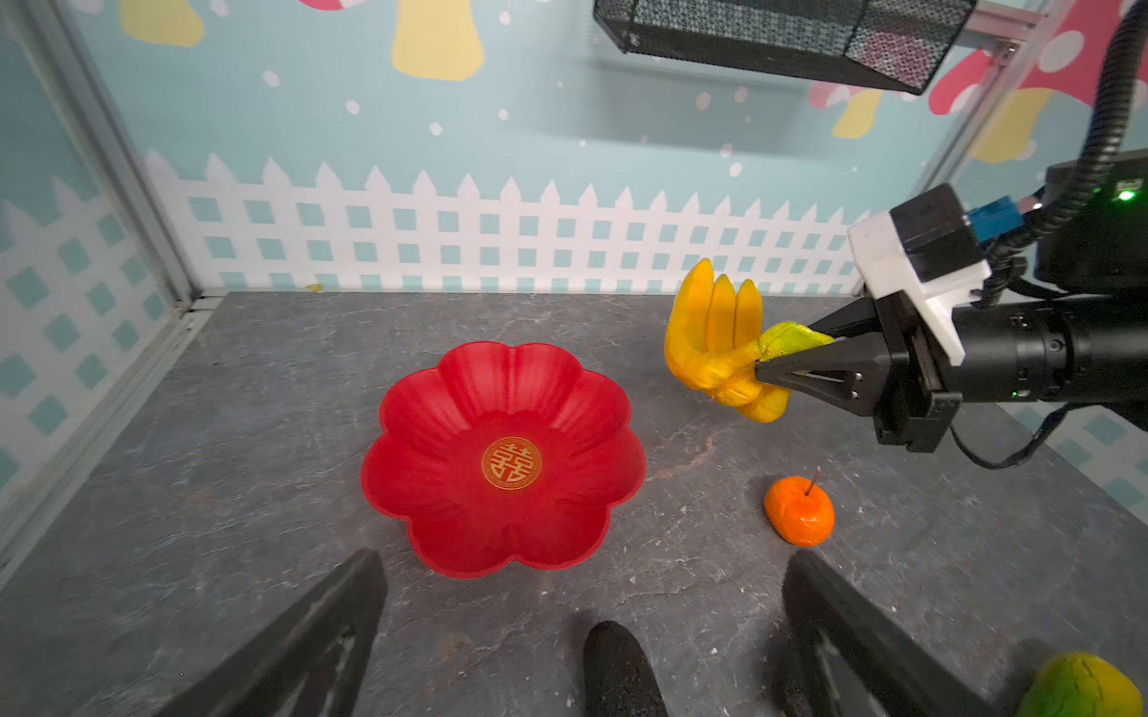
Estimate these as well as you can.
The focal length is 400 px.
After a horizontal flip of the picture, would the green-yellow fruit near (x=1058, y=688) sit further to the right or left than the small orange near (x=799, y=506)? Left
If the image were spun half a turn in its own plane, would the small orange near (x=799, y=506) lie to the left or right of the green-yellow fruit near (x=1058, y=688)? Right
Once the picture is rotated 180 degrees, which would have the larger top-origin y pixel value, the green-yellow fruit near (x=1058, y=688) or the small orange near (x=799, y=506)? The small orange
